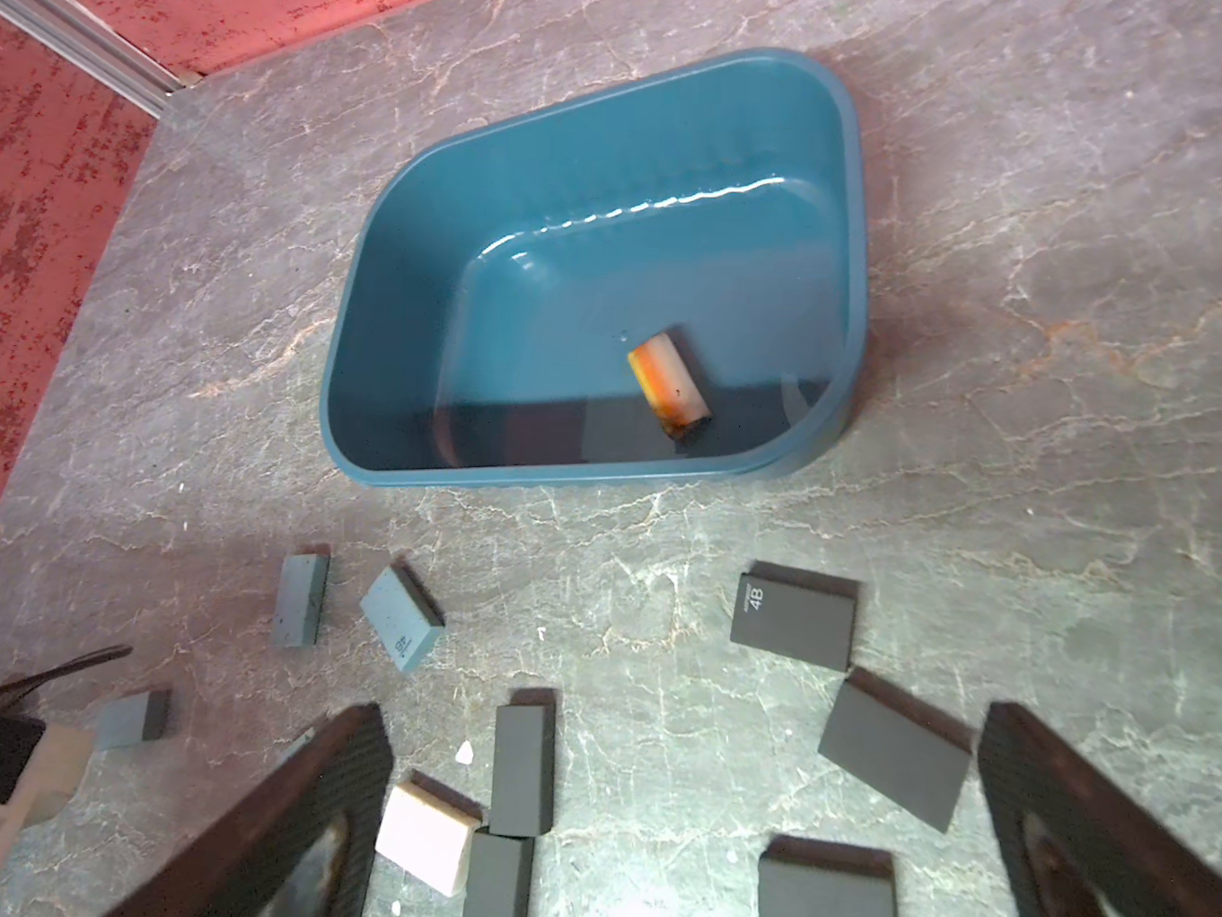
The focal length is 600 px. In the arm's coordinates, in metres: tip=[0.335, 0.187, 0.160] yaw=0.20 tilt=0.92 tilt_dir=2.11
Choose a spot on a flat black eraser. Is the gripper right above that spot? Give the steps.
Flat black eraser: pixel (796, 620)
Going straight down, the gripper lands at: (838, 702)
Gap right in the image ≈ -0.013 m
Gap up in the image ≈ 0.026 m
Image right, in the arm's axes = (cos(yaw), sin(yaw)) = (cos(0.20), sin(0.20)) = (0.980, 0.199)
Image up, in the arm's axes = (-sin(yaw), cos(yaw)) = (-0.199, 0.980)
Move = gap right × image right + gap up × image up = -0.013 × (0.980, 0.199) + 0.026 × (-0.199, 0.980) = (-0.018, 0.023) m
Target = tip + move = (0.335, 0.187) + (-0.018, 0.023) = (0.317, 0.210) m
Distance to move = √((-0.018)² + 0.023²) = 0.029 m
Lined up (within 0.02 m)? 0.029 ≥ 0.02, so no
